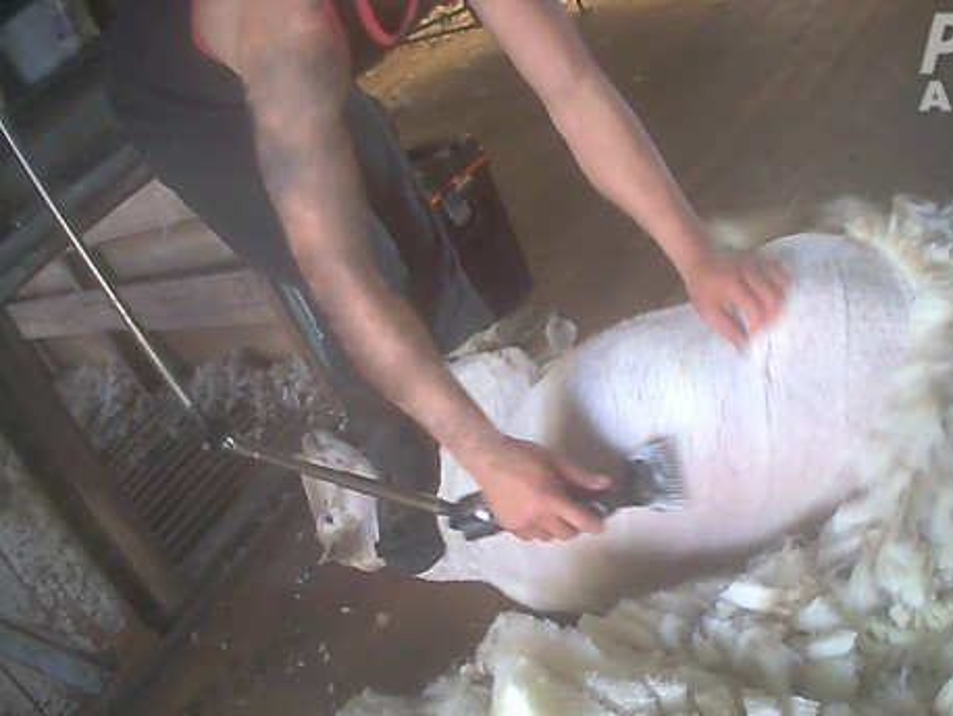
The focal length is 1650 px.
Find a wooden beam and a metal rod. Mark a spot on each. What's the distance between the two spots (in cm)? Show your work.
Wooden beam: at (150, 307), depth ~ 295.5 cm
Metal rod: at (342, 477), depth ~ 238.9 cm
Gap across the image ~ 49.3 cm
Depth gap = 295.5 - 238.9 = 56.6 cm
Straight-line distance = sqrt(gap across the image**2 + depth gap**2) = sqrt(49.3**2 + 56.6**2) = 75.1 cm
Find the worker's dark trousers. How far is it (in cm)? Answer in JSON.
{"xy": [396, 248], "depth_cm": 240.1}
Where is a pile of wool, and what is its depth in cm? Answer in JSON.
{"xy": [207, 386], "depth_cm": 310.4}
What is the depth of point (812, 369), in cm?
226.3
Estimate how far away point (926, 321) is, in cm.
227.9
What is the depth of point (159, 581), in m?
3.16
